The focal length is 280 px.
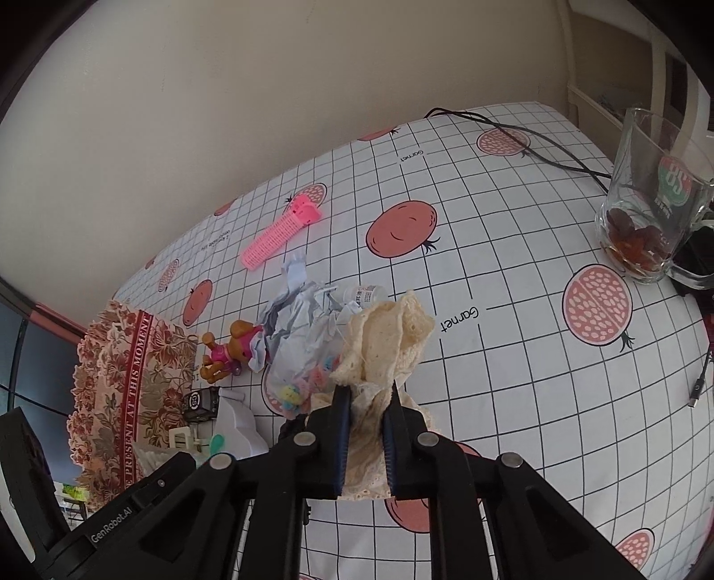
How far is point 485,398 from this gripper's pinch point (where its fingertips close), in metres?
0.087

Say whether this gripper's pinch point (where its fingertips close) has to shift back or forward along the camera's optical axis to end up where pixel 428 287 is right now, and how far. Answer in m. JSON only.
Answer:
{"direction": "forward", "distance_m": 0.080}

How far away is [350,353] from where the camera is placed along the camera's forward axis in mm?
112

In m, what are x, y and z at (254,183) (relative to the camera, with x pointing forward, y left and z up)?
(0.461, 0.210, 0.256)

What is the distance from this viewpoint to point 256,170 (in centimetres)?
43.5

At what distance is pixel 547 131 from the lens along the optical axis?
221 mm

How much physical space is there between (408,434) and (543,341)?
13.6cm

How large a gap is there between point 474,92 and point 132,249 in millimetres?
887

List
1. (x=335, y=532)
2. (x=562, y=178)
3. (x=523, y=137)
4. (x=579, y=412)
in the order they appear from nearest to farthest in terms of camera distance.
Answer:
(x=579, y=412), (x=335, y=532), (x=562, y=178), (x=523, y=137)

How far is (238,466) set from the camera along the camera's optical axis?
65 mm

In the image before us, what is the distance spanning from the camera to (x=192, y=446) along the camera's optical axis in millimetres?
212

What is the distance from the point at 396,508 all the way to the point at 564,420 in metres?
0.126

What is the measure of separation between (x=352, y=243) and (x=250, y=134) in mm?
320

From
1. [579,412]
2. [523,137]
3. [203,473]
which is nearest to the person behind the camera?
[203,473]

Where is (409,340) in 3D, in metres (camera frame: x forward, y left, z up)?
(0.117, -0.020, -0.011)

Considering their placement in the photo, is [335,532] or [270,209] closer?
[335,532]

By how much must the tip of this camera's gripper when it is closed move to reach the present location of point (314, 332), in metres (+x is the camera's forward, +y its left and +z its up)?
(0.033, 0.030, 0.026)

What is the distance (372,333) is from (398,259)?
0.131 m

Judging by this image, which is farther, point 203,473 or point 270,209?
point 270,209

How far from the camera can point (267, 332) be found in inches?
7.11

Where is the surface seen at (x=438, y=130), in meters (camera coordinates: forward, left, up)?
(0.286, -0.099, 0.237)

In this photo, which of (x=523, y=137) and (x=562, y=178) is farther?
(x=523, y=137)

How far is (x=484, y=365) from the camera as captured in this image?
16.9cm

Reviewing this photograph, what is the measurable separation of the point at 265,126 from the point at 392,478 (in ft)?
1.616

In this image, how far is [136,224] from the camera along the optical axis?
0.487 meters

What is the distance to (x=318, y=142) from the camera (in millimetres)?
399

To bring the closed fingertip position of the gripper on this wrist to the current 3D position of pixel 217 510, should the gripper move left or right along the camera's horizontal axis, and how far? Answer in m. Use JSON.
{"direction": "left", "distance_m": 0.035}
